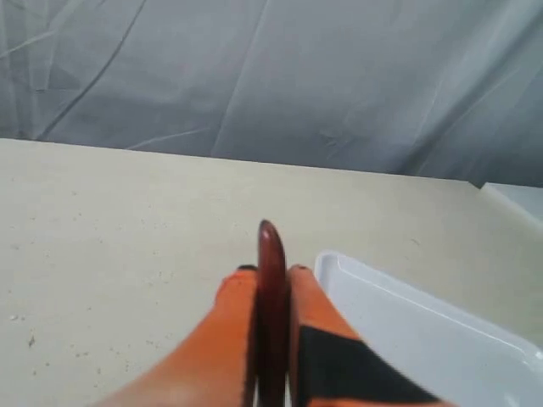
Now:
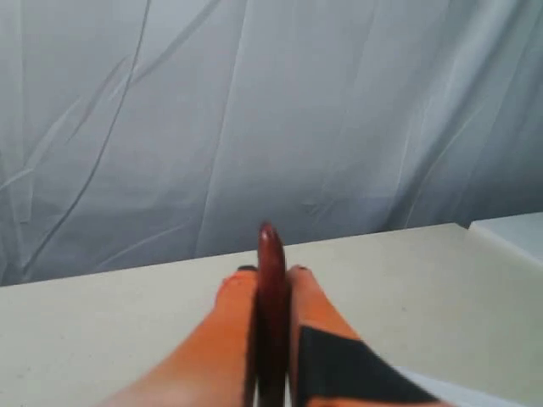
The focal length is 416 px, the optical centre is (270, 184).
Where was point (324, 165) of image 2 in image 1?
[352, 96]
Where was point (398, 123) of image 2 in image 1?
[435, 66]
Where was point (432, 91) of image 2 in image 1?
[476, 38]
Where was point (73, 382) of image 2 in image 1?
[85, 239]
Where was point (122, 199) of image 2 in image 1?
[143, 88]
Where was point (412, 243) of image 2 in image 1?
[426, 190]
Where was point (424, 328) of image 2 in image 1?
[432, 263]
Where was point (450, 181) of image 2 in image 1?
[470, 140]
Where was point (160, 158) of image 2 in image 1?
[188, 51]
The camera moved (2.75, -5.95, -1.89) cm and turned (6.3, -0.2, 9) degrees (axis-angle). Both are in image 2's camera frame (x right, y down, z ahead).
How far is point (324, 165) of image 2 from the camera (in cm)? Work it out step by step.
In image 1: (352, 96)
Lens distortion: small
Corrected for the turn = (352, 96) rotated by (-6.3, 0.2, -9) degrees = (341, 131)
Parallax in y = 131 - 165 = -34 px
Pixels from centre = 131 - 184 = -53 px
Depth = (focal length * move down - pixels from centre * move ahead) / parallax = (416 * (-5.95) - (-53) * (-1.89)) / (-34) = (-2475.2 - 100.17) / (-34) = -2575.37 / (-34) = 75.7 cm
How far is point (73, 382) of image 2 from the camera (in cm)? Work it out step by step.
In image 1: (85, 239)
Lens distortion: small
Corrected for the turn = (85, 239) rotated by (-6.3, 0.2, -9) degrees = (97, 315)
Parallax in y = 315 - 382 = -67 px
Pixels from centre = 315 - 184 = 131 px
Depth = (focal length * move down - pixels from centre * move ahead) / parallax = (416 * (-5.95) - 131 * (-1.89)) / (-67) = (-2475.2 - (-247.59)) / (-67) = -2227.61 / (-67) = 33.2 cm
